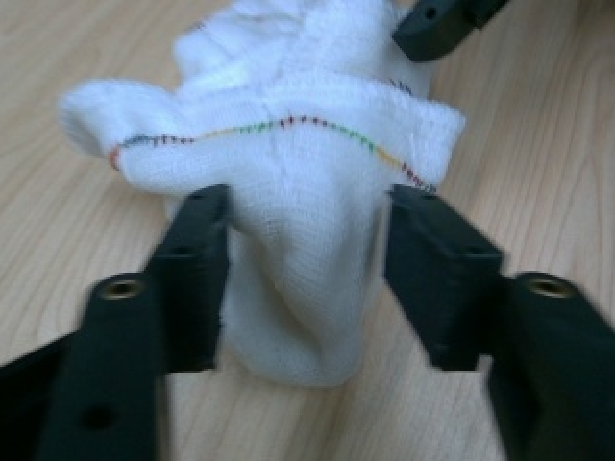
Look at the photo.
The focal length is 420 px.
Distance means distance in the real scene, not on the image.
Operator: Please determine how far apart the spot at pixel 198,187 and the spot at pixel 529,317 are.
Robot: Close to 7.3 cm.
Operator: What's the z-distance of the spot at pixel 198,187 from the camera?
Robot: Looks like 9.9 cm.
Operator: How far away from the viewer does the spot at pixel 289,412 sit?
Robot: 12.5 cm, roughly.
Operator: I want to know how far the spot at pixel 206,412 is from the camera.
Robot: Roughly 12.5 cm.
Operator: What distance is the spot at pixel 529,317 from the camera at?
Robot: 6.5 cm from the camera.
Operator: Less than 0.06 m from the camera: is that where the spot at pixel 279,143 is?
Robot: No.
